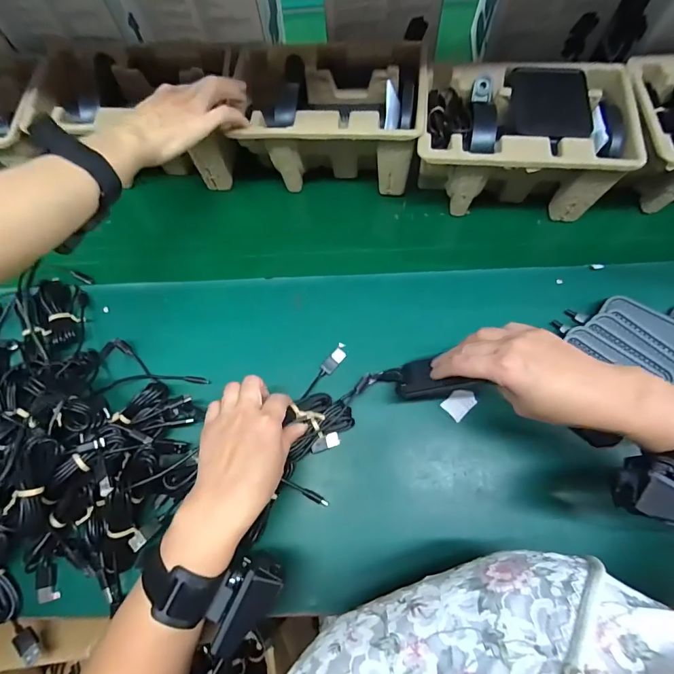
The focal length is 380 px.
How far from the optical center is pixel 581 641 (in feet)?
0.627

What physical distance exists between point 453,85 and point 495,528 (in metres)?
0.482

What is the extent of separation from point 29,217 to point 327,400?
11.14 inches

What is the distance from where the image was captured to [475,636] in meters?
0.210

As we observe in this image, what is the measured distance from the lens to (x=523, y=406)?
11.70 inches

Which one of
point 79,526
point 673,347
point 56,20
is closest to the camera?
point 79,526

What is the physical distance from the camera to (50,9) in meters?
0.456

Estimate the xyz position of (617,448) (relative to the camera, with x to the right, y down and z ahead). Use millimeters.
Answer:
(264, 105, 360)

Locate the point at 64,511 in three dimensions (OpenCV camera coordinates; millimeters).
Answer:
(-251, 161, 353)

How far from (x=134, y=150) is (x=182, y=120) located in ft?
0.196

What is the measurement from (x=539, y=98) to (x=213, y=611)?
566mm

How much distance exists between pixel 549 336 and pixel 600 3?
47.0cm

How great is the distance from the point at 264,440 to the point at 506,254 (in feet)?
1.464

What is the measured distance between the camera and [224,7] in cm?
43.2

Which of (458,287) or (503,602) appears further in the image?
(458,287)

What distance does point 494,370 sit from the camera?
11.77 inches

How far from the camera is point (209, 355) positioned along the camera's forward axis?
46.5 centimetres

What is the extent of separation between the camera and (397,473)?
388 millimetres

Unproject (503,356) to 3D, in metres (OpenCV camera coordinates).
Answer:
(0.129, 0.015, 0.297)

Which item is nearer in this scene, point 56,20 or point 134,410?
point 134,410

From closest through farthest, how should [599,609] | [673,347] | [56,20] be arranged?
[599,609] → [673,347] → [56,20]

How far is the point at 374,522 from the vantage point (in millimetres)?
374

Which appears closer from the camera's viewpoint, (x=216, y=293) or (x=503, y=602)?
(x=503, y=602)
